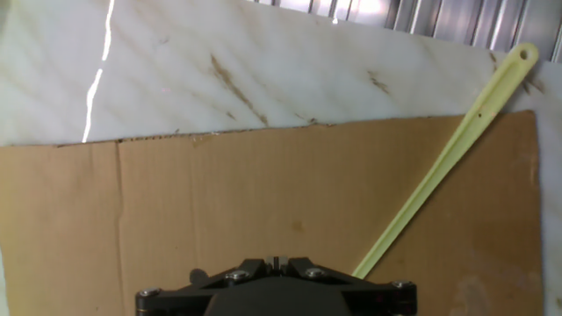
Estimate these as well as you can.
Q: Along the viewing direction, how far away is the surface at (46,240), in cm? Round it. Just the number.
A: 44
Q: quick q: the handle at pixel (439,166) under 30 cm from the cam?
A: Nope
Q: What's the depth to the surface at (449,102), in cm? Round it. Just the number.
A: 40
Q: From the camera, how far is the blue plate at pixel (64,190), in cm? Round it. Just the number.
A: No blue plate in this image
